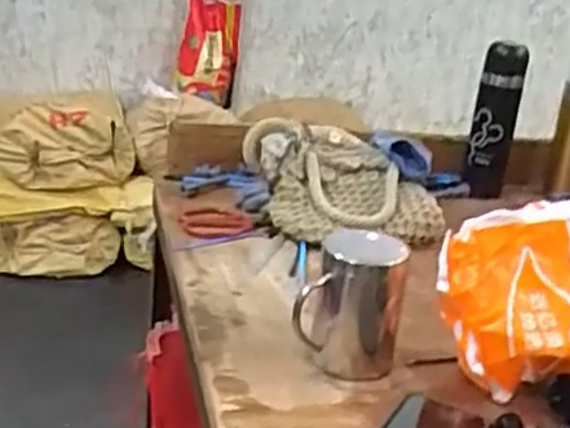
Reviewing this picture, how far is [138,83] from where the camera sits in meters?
2.906

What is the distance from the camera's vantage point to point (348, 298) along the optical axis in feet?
2.468

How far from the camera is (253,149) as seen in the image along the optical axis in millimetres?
1100

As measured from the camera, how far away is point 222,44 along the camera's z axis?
8.635 feet

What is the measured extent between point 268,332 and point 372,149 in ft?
1.329

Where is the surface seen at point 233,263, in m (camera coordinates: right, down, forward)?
(-0.061, 0.058, 0.975)

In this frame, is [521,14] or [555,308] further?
[521,14]

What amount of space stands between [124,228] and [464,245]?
1791 mm

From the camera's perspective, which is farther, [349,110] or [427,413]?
[349,110]

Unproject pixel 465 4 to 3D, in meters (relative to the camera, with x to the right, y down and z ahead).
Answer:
(0.599, -0.694, 2.765)

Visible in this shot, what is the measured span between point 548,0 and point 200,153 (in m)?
1.941

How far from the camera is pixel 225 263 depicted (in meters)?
0.970

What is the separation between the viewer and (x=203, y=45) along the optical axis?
2688 mm

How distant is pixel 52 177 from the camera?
7.498ft

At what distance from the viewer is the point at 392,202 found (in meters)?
1.076

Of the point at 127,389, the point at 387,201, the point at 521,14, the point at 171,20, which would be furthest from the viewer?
the point at 521,14

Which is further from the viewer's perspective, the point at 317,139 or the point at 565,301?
the point at 317,139

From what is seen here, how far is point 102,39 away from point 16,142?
0.619 m

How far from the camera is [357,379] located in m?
0.748

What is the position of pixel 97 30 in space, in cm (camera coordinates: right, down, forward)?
(-61.6, -60.4, 268.3)

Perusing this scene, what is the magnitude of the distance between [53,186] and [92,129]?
19.5 cm

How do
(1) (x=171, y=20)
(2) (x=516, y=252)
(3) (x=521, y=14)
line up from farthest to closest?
(3) (x=521, y=14)
(1) (x=171, y=20)
(2) (x=516, y=252)

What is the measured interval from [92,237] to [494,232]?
69.53 inches
